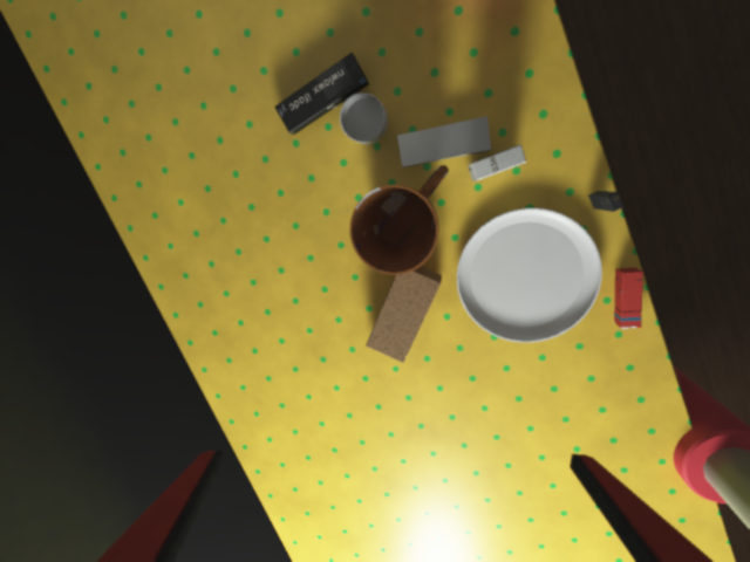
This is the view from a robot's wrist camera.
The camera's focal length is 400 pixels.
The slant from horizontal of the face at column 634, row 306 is 0°.
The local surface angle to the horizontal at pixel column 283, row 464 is 0°.
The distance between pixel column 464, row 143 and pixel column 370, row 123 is 99mm.
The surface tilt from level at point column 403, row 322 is 0°.
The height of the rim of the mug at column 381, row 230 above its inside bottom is 96mm.
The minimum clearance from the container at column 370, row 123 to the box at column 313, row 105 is 6mm.
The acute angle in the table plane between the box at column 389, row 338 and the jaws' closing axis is 70°.
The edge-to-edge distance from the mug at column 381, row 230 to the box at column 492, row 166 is 20mm.
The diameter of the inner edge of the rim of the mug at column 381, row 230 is 73mm.
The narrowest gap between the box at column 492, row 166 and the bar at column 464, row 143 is 7mm.
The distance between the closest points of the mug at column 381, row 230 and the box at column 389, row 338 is 6mm.
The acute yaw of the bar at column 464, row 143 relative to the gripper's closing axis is 12°.
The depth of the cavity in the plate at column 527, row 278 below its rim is 9mm.
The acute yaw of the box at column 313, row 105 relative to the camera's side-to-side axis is 29°.
